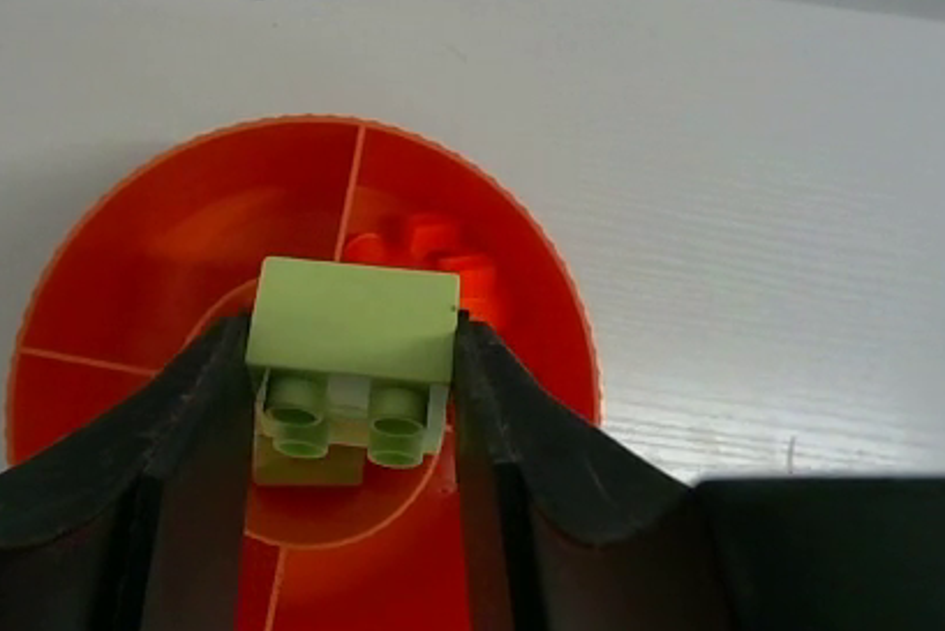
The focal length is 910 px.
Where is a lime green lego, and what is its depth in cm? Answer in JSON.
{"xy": [352, 340], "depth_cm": 14.0}
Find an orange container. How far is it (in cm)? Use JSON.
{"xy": [162, 257], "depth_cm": 27.6}
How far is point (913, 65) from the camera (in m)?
0.35
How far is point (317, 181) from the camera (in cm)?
27.7
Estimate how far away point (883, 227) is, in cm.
34.3
